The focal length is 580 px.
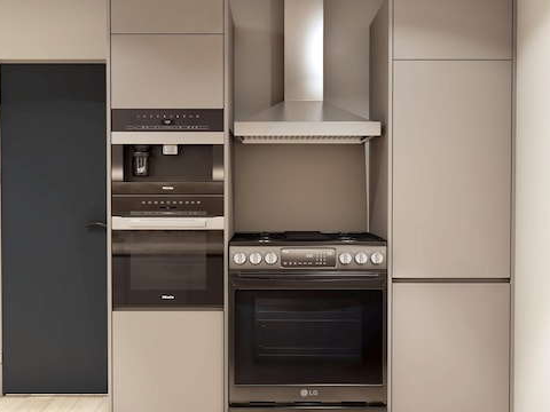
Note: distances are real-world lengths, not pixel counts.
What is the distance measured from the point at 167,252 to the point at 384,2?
5.86 feet

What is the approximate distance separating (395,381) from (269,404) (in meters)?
0.65

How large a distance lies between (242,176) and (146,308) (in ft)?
3.34

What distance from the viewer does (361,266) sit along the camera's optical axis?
2.94 m

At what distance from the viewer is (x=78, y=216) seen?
364cm

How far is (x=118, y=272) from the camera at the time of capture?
118 inches

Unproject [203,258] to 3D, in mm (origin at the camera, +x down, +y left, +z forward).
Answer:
(266, 366, 2976)

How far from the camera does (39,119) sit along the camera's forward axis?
11.9ft

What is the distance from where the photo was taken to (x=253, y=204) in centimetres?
355

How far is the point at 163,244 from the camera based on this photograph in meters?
2.98

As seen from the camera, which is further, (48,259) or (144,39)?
(48,259)

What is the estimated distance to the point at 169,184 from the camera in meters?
2.97

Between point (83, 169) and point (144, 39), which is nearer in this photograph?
point (144, 39)

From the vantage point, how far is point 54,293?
11.9ft

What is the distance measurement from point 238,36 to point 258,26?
0.13 m

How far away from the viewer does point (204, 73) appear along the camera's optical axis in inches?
117

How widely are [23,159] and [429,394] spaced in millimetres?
2739

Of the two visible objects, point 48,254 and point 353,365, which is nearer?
point 353,365

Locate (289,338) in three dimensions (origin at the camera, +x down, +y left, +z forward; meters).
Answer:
(0.67, -0.07, 2.96)

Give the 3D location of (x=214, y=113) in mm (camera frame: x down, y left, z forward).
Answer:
(-470, 307, 2969)

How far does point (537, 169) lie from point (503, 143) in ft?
1.03
